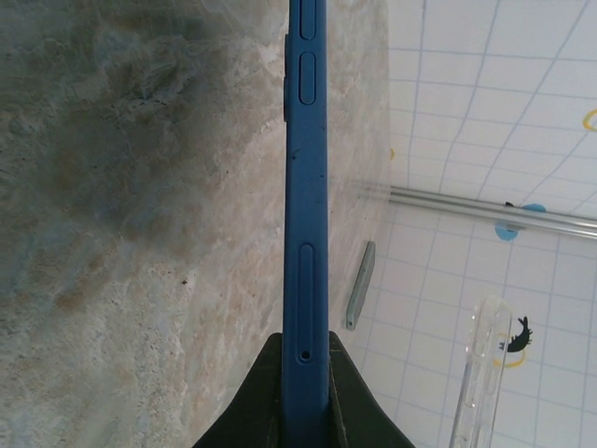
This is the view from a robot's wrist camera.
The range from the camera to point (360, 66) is 33.6 cm.
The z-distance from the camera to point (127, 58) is 9.6 cm.
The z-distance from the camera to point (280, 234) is 22.9 cm.
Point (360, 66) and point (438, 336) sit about 63.9 cm from each other.
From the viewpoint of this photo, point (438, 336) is 78.3 cm away.
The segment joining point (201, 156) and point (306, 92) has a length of 6.9 cm.
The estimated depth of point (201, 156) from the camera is 13.5 cm.
